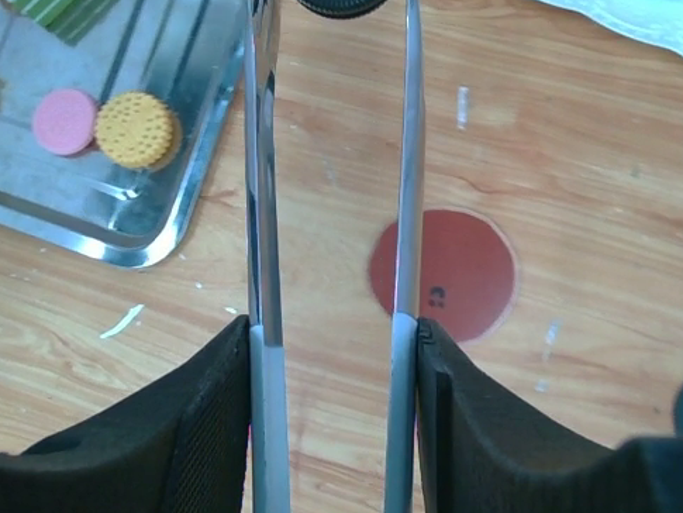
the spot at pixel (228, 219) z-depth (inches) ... 15.0
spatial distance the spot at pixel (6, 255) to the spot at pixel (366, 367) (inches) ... 9.8
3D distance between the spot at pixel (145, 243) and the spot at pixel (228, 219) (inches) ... 2.2
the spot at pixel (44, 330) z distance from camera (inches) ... 15.5
